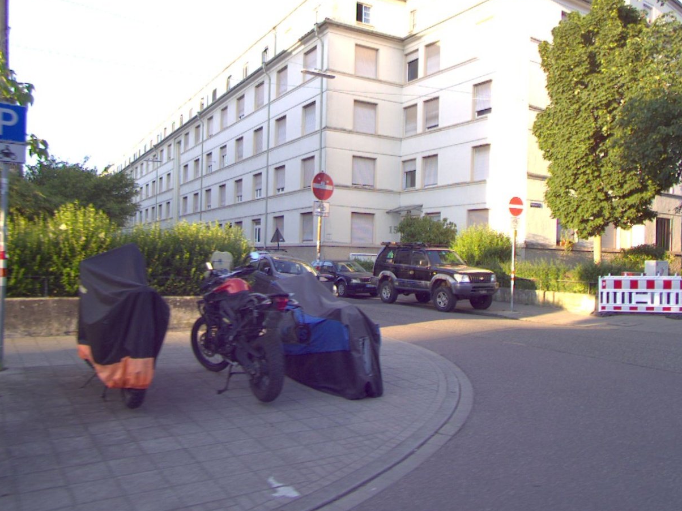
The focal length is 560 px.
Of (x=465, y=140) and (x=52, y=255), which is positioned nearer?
(x=52, y=255)

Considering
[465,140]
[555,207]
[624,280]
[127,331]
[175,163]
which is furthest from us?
[175,163]

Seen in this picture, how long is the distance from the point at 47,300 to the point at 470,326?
326 inches

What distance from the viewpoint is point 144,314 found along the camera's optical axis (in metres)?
4.81

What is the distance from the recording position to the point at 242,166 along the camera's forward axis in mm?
40141

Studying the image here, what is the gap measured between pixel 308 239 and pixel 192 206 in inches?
926

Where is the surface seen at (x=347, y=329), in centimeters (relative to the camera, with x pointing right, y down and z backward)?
(6, 76, -598)

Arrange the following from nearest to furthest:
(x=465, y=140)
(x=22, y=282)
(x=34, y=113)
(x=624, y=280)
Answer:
1. (x=34, y=113)
2. (x=22, y=282)
3. (x=624, y=280)
4. (x=465, y=140)

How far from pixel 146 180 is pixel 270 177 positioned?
36669 millimetres

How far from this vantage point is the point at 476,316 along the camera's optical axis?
1420cm

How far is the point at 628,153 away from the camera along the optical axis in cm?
1568

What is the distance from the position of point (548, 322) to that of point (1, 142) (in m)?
12.2

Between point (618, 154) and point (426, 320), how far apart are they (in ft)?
28.4

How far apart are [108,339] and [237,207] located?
1442 inches

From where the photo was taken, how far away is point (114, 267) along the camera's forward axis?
19.0 ft

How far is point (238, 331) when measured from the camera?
19.8 feet

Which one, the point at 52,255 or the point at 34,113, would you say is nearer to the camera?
the point at 34,113

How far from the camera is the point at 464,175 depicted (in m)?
28.8

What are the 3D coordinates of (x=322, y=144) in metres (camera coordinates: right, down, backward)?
(-1.03, -5.86, -30.41)

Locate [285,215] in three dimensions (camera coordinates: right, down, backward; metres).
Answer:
(-3.45, -2.34, -34.10)

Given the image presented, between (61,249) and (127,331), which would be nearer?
(127,331)

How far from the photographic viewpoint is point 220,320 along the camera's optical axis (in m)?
6.24

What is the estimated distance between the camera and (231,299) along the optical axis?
5.98 meters
